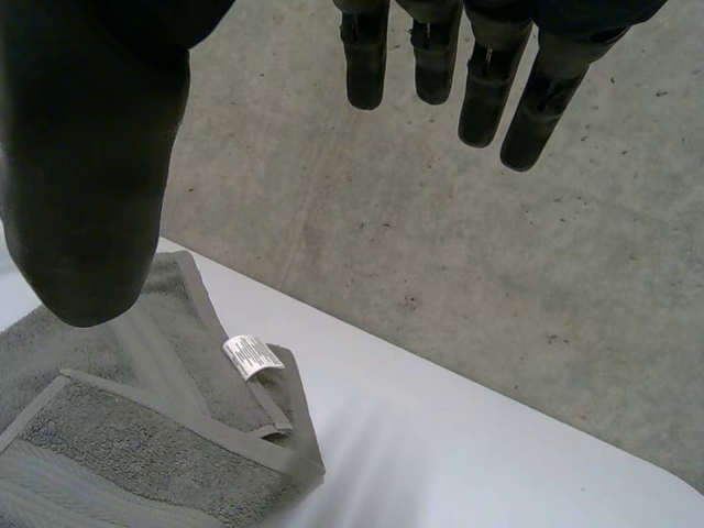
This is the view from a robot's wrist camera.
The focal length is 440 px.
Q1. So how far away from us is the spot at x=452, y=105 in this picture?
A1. 606 millimetres

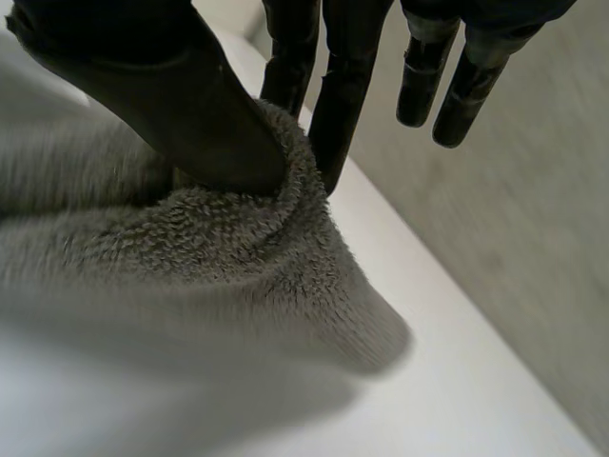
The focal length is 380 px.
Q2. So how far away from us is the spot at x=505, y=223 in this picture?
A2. 606 millimetres

